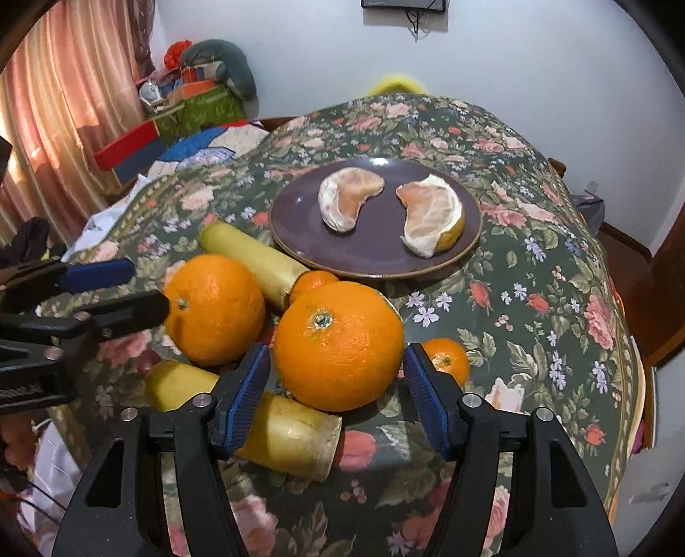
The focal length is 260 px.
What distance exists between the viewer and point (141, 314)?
100 millimetres

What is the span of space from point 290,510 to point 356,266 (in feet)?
0.528

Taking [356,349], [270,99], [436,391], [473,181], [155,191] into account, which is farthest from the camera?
[270,99]

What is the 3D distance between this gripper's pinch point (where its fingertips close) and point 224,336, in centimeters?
6.0

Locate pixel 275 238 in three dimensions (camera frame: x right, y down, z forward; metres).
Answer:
(-0.048, -0.036, 0.207)

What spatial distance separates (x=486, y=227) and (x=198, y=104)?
1.574 m

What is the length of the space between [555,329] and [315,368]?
18.5 centimetres

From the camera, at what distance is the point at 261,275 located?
17.1 cm

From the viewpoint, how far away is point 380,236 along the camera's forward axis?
219 mm

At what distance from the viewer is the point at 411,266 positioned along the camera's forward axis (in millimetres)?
180

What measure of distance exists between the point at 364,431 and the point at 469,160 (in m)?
0.410

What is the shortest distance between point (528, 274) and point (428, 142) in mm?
339

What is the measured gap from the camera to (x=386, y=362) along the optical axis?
106 millimetres

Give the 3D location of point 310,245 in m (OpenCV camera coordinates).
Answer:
(-0.020, -0.031, 0.212)

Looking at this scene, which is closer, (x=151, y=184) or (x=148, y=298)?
(x=148, y=298)

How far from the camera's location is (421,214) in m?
0.206

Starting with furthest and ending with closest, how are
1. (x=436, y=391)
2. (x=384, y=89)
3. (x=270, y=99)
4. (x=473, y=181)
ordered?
(x=270, y=99) → (x=384, y=89) → (x=473, y=181) → (x=436, y=391)

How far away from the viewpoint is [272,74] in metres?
1.189

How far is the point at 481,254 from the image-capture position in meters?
0.193

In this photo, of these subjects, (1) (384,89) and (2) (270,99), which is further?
(2) (270,99)

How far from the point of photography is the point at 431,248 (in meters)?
0.182

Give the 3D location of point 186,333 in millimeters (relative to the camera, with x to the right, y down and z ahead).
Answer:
(-81, 27, 127)

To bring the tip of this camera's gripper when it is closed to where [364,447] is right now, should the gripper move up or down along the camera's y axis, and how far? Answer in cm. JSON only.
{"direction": "down", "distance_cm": 4.7}

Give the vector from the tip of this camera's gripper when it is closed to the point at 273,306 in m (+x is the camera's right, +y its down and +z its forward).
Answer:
(-0.042, -0.022, 0.044)

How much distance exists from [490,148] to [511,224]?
291 millimetres

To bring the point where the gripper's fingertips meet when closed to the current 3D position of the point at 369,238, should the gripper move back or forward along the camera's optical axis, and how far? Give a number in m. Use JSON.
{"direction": "forward", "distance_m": 0.090}
